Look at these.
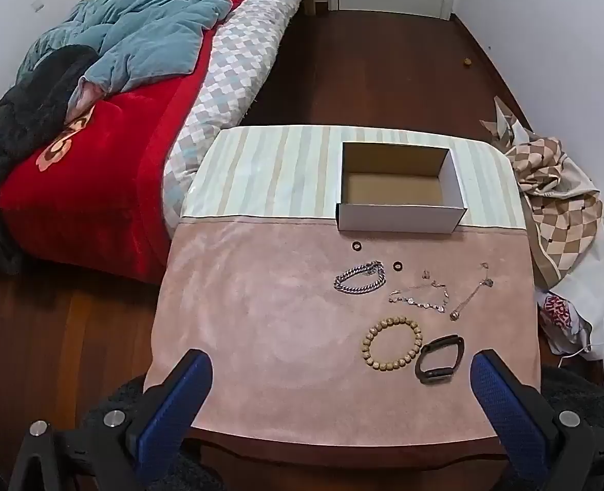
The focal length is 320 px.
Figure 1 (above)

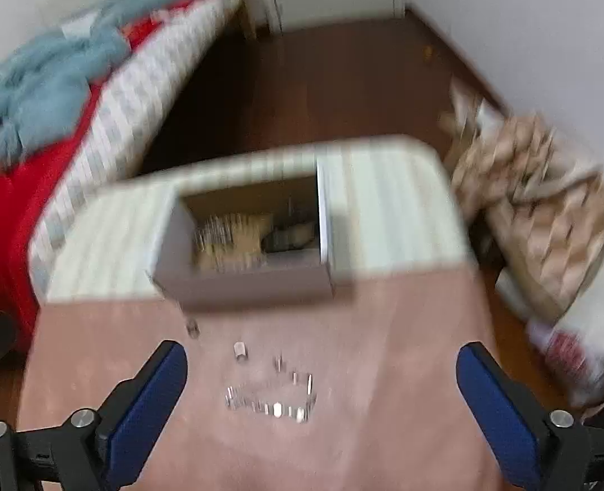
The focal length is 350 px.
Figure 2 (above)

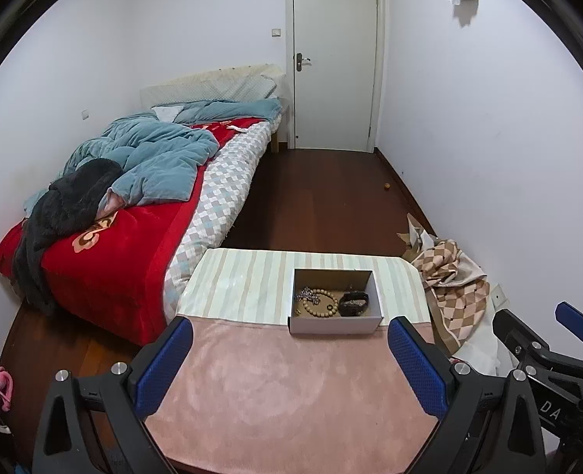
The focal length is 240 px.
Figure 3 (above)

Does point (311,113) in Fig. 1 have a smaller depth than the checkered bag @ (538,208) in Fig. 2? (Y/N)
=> N.
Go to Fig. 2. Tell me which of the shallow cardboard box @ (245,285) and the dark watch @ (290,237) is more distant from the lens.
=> dark watch
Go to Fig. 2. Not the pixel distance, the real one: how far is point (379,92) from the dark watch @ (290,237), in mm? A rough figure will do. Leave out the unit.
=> 1215
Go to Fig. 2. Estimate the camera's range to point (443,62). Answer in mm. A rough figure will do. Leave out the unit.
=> 1466
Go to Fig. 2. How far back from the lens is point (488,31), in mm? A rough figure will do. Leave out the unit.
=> 994
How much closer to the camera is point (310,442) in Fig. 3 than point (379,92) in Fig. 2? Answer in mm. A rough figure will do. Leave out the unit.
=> 1075
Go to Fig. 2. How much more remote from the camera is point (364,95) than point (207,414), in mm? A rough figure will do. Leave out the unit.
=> 1061
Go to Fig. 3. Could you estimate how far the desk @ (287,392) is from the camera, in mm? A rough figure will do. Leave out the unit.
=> 363
